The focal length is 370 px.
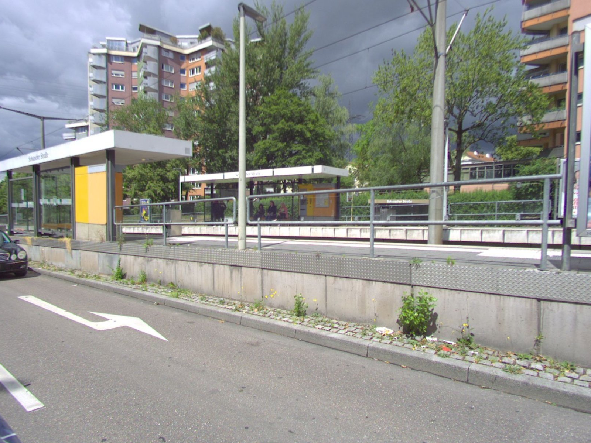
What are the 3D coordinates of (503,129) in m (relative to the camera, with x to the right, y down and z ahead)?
(13.26, -5.72, 24.60)

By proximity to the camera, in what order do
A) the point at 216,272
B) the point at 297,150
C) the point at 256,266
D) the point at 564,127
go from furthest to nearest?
1. the point at 297,150
2. the point at 564,127
3. the point at 216,272
4. the point at 256,266

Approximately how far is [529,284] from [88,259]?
33.1 feet

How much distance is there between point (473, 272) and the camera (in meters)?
3.95

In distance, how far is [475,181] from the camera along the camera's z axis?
4.03m

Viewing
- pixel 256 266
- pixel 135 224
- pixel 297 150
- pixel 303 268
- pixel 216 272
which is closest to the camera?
pixel 303 268

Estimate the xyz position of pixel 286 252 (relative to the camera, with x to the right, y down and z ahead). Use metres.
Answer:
(-0.15, 0.46, 5.67)

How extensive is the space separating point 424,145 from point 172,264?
32.6m

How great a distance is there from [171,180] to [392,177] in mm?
24603

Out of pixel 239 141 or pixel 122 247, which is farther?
pixel 122 247

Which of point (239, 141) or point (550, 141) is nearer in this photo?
point (239, 141)

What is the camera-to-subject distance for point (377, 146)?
40638mm

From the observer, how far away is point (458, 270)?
4041mm

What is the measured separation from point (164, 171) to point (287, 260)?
41.4m

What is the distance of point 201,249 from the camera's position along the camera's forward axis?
671cm

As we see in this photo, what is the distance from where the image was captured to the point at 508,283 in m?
3.76

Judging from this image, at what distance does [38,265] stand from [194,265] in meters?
8.57

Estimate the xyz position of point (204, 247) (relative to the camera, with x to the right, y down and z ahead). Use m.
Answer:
(-1.80, 0.49, 7.16)

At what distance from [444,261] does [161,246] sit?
18.8 ft

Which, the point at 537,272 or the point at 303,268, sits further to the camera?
the point at 303,268

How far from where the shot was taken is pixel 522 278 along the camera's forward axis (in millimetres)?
3694

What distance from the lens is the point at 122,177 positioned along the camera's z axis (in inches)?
377

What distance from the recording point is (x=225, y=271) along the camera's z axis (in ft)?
20.7
